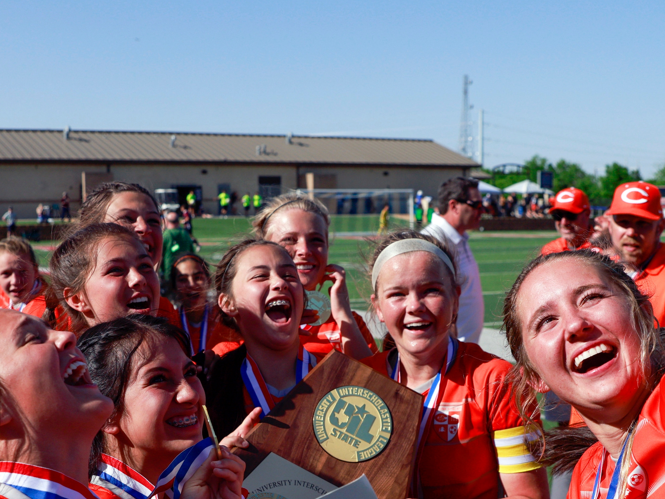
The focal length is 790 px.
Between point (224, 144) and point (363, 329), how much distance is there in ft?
184

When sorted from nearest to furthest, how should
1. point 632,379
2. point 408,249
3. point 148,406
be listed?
point 632,379, point 148,406, point 408,249

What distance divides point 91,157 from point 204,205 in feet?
26.6

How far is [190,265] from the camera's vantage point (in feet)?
15.5

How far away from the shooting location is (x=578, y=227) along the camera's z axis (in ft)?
21.3

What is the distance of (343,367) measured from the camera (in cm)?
238

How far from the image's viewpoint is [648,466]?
55.6 inches

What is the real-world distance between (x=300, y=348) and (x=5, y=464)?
5.18 feet

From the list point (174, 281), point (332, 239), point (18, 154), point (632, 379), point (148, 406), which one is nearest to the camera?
point (632, 379)

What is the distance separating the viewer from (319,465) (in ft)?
7.26

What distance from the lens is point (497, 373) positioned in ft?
8.69

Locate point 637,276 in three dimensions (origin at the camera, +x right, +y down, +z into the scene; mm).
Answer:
(1743, 151, 4528)

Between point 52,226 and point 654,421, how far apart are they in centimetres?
949

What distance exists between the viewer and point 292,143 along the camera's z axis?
61598mm

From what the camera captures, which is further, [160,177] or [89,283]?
[160,177]

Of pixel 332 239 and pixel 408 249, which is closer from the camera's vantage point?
pixel 408 249

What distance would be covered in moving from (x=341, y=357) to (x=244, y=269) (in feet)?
2.80

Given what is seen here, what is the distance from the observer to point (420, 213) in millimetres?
38486

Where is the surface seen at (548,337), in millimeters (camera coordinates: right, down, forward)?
(480, 194, 1768)

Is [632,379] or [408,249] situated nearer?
[632,379]

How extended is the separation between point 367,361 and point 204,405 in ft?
3.29

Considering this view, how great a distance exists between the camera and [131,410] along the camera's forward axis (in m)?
2.07

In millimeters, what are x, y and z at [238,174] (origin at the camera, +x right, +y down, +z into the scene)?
(-6663, -5345, 55984)
